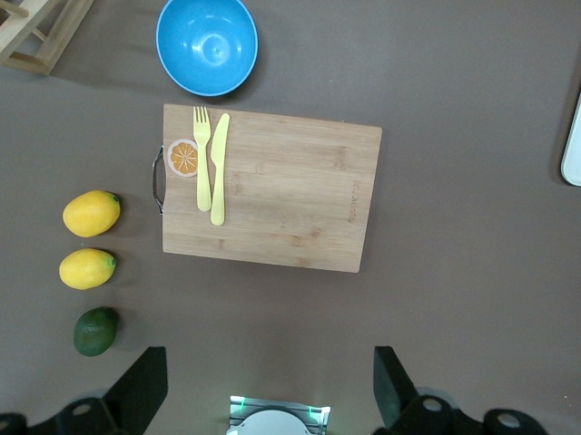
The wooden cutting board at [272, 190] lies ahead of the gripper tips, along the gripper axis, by 39.8 centimetres.
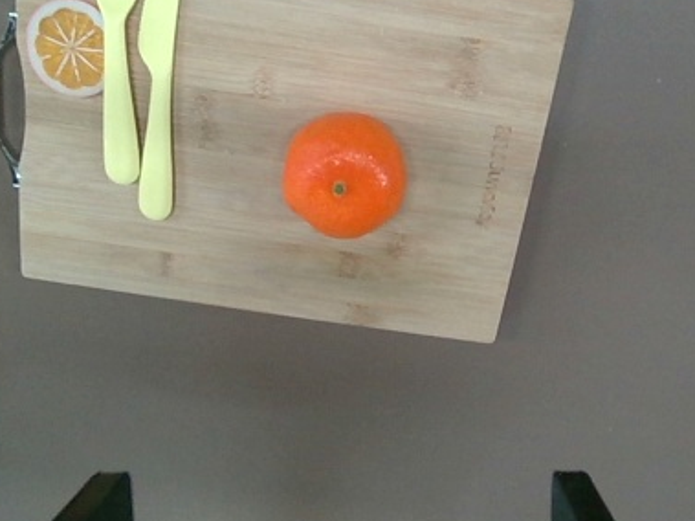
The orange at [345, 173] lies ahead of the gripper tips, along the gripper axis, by 24.3 centimetres.
